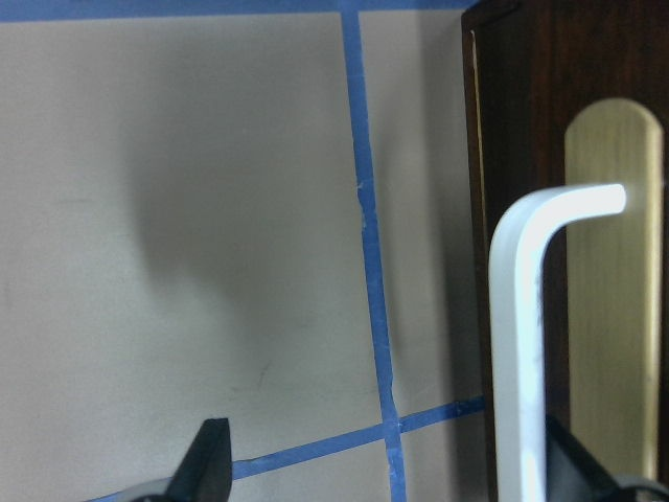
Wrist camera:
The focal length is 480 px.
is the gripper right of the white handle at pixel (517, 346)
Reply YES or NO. NO
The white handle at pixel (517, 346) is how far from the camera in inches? approximately 5.3 inches
